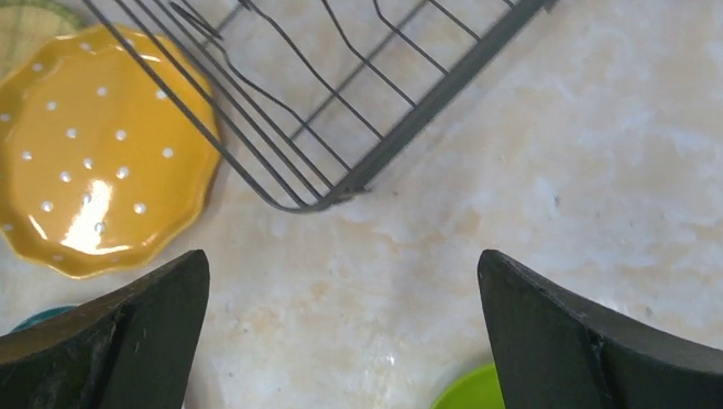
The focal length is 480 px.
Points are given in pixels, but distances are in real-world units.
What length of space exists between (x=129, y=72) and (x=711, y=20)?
0.414 m

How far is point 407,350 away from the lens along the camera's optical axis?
0.316 meters

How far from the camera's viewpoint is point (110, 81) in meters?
0.372

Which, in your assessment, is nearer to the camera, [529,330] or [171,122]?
[529,330]

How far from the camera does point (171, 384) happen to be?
0.116 m

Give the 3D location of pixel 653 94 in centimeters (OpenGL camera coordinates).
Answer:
(18.6, 7.1, -30.1)

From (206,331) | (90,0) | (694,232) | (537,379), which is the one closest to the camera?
(537,379)

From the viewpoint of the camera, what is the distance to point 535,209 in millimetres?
309

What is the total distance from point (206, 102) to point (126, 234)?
0.386 ft

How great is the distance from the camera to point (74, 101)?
0.374 metres

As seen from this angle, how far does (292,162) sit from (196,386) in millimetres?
178

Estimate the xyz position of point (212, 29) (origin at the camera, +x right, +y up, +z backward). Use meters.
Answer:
(-0.122, 0.144, -0.382)

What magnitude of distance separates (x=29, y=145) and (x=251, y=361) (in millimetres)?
248

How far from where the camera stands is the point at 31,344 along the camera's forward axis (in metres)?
0.075

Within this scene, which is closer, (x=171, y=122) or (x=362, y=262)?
(x=362, y=262)

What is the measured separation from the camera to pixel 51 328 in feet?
0.278

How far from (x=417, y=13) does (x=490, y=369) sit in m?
0.248

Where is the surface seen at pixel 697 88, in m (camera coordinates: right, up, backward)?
(0.210, 0.073, -0.295)

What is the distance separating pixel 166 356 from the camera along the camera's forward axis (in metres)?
0.113

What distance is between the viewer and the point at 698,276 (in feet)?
0.925

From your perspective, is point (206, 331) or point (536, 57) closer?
point (536, 57)

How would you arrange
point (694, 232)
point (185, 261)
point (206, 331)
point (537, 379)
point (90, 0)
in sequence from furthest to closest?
point (90, 0) → point (206, 331) → point (694, 232) → point (185, 261) → point (537, 379)

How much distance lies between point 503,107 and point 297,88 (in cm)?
15.1
